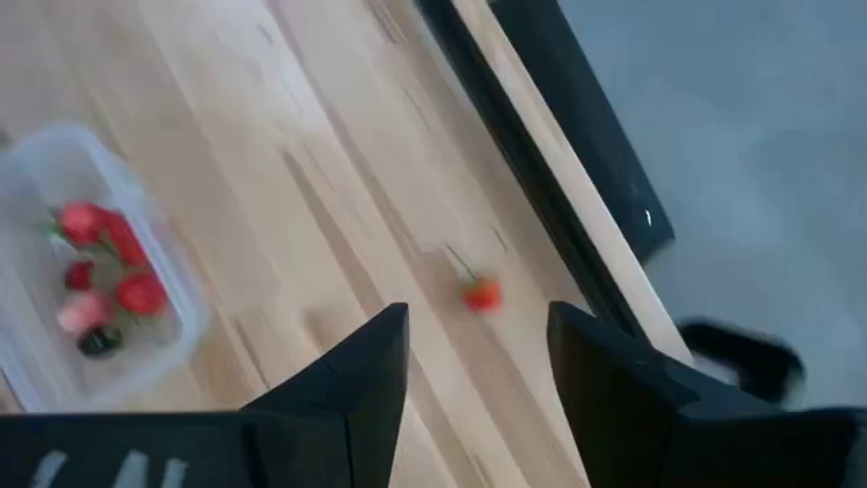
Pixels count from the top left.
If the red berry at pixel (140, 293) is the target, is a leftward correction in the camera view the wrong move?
No
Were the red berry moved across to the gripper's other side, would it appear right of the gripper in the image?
Yes
